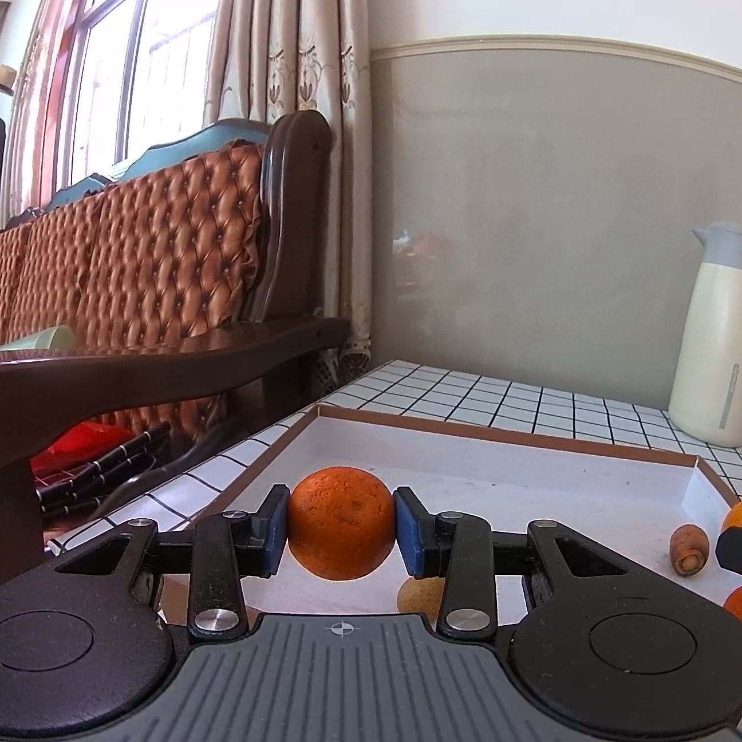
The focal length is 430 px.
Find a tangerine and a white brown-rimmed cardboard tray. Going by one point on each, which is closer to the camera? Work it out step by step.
Tangerine: pixel (341, 510), depth ≈ 12.8 cm
White brown-rimmed cardboard tray: pixel (627, 497), depth ≈ 28.0 cm
Comparison: 12.8 < 28.0
Closer: tangerine
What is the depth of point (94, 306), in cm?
74.2
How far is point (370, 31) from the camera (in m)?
0.575
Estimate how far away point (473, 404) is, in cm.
50.1
